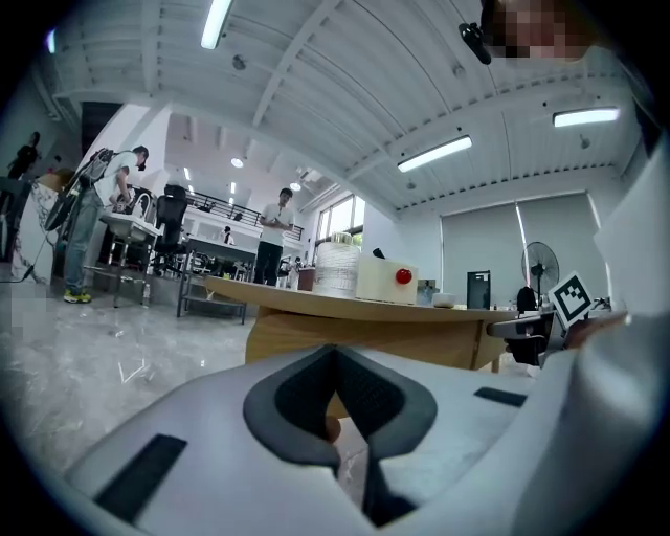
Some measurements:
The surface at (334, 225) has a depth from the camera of 623 centimetres.
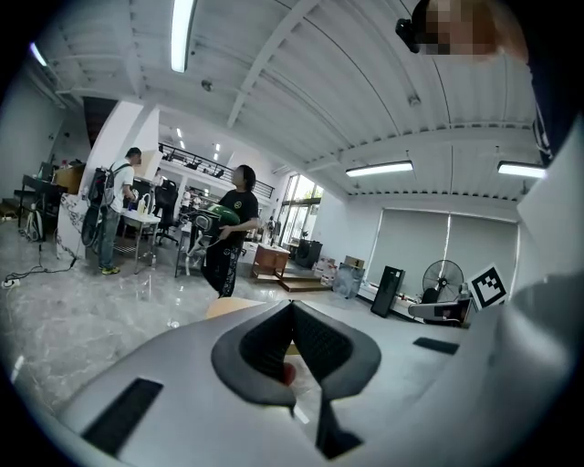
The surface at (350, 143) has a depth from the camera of 206 centimetres.
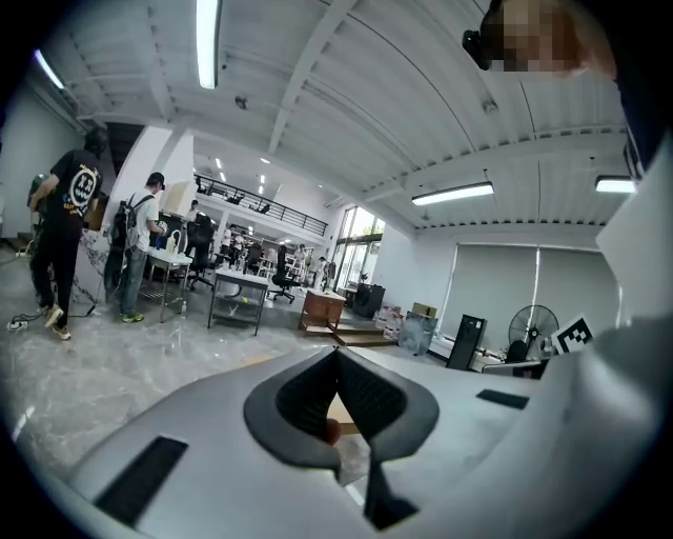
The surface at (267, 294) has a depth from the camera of 339 centimetres.
